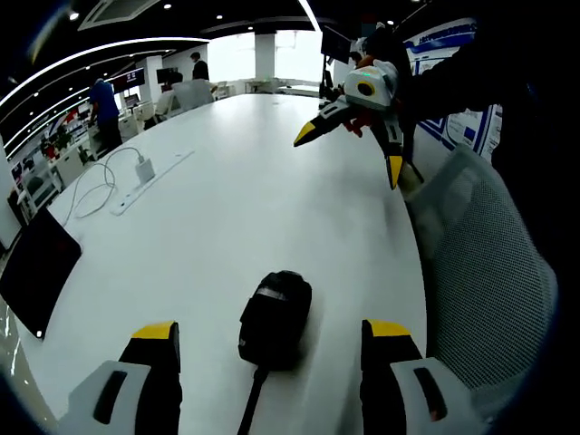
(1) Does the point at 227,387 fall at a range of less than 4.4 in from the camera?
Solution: No.
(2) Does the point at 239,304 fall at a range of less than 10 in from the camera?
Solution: Yes.
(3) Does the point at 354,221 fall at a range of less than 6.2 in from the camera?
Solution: No.
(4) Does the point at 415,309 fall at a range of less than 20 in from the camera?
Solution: Yes.
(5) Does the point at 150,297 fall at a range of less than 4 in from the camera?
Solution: No.
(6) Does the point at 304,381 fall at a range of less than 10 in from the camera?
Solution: Yes.
